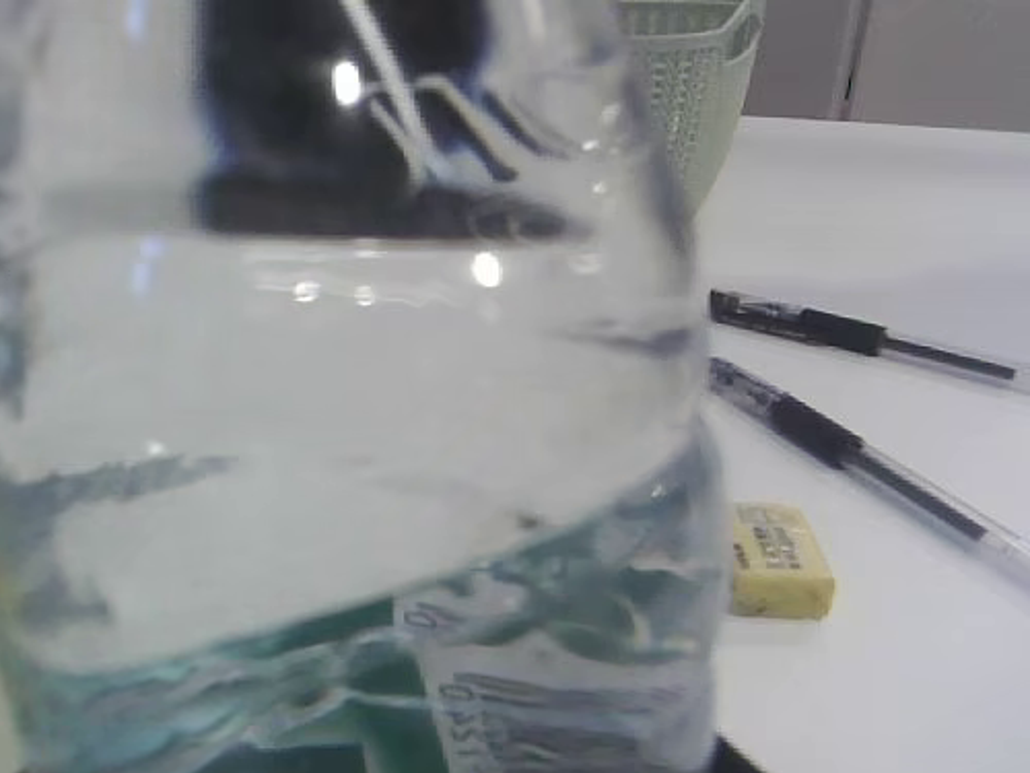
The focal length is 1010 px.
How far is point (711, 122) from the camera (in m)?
0.48
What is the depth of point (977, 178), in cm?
55.6
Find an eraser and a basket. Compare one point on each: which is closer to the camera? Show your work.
Eraser: pixel (779, 567), depth ≈ 23.8 cm
Basket: pixel (693, 46), depth ≈ 43.7 cm
Depths: 23.8 < 43.7
Closer: eraser
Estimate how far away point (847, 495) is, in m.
0.29
